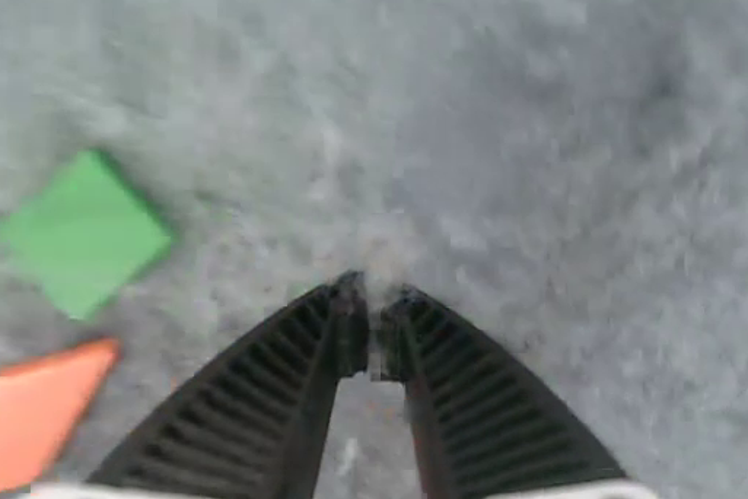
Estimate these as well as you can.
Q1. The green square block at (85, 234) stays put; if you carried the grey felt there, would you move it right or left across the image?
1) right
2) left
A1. 2) left

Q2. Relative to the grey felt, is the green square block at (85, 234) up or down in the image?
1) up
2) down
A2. 2) down

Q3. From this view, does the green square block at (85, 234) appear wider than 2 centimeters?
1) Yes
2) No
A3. 1) Yes

